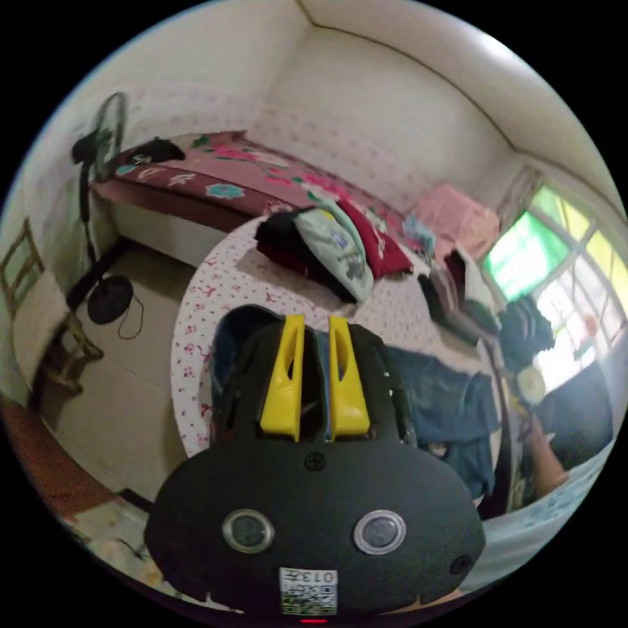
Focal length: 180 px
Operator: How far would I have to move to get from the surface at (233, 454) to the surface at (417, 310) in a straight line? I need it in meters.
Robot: 0.668 meters.
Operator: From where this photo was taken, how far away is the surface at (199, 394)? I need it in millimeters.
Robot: 212 millimeters.
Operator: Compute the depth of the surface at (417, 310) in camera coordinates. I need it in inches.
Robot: 23.3 inches.
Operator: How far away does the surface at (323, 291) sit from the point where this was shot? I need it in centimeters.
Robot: 43.0 centimeters.
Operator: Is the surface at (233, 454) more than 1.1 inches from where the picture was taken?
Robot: Yes.
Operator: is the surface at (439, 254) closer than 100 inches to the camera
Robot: Yes.
